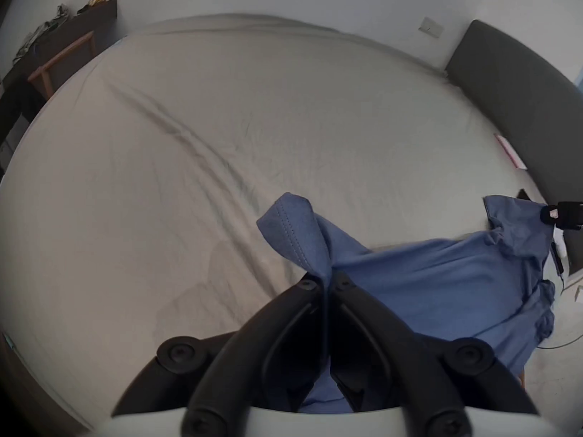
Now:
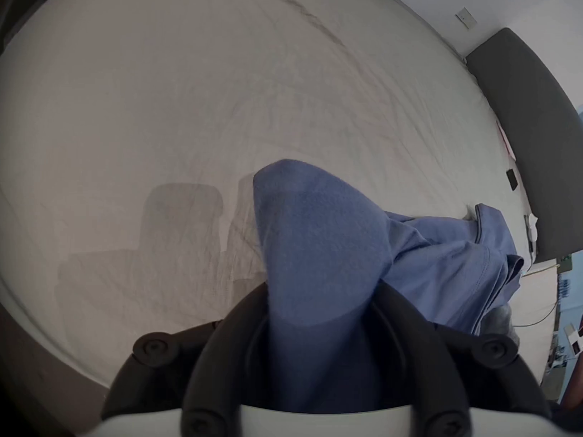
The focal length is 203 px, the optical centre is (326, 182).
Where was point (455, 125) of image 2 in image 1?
[422, 209]
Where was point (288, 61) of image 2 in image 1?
[166, 259]
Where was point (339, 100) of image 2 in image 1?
[217, 294]
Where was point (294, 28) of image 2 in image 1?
[176, 194]
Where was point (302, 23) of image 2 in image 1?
[187, 178]
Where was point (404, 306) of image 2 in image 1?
on the gripper
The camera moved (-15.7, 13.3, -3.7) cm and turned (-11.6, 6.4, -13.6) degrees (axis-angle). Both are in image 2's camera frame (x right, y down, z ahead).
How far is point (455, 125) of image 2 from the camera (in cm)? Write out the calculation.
Same point in image 1: (422, 209)
Lens distortion: too large to triangulate
Depth ~ 36.4 cm
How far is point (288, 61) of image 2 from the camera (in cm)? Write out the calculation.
Same point in image 1: (166, 259)
Lens distortion: too large to triangulate
Depth ~ 18.6 cm
